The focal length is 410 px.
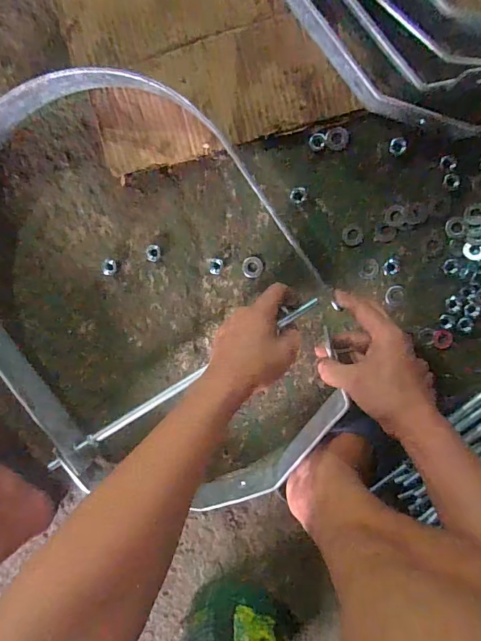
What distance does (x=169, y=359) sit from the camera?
0.546 m

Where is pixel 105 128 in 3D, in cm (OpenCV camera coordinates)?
(-15.9, -22.7, 48.0)

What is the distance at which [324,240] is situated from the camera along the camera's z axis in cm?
49.8

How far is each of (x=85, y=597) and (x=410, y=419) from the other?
289 millimetres

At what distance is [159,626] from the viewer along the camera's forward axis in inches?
25.52

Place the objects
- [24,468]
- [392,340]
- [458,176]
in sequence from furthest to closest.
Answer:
1. [24,468]
2. [458,176]
3. [392,340]

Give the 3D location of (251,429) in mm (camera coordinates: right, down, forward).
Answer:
(14, 149, 556)

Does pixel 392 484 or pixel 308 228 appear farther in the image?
pixel 392 484

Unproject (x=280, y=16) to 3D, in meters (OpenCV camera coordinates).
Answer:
(0.044, -0.333, 0.444)

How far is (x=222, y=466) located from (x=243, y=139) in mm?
427

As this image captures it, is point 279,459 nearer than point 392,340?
No

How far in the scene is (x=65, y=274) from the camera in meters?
0.534

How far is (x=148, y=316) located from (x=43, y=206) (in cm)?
19.2

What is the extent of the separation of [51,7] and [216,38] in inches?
7.84

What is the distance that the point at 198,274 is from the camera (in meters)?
0.520

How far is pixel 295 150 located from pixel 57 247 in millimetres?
323

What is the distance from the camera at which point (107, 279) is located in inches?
20.89

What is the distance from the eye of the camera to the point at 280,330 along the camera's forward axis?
464mm

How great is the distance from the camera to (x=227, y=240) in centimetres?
50.7

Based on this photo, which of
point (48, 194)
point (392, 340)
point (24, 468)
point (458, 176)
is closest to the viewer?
point (392, 340)

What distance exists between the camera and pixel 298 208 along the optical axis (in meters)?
0.492

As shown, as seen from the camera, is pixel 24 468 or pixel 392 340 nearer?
pixel 392 340

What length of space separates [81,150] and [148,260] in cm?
15.4
